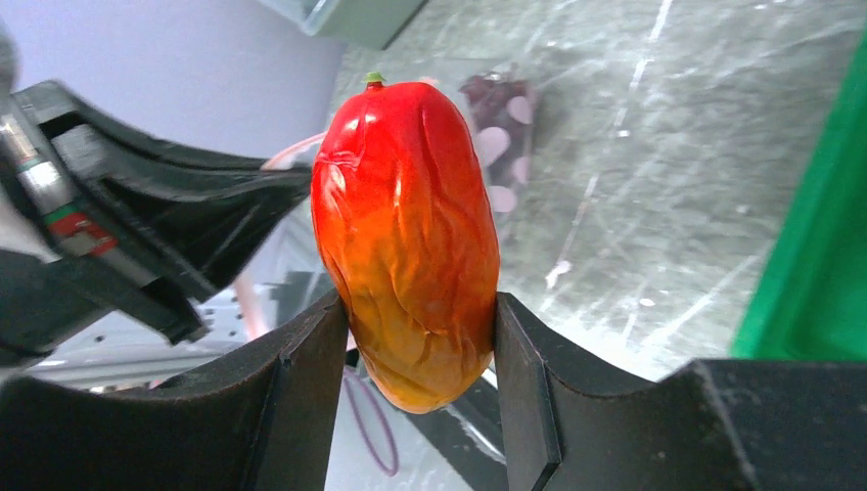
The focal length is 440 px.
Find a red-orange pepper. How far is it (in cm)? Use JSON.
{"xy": [404, 226], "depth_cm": 11.4}
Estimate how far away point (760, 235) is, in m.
0.301
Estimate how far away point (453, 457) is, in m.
0.472
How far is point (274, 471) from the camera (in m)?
0.076
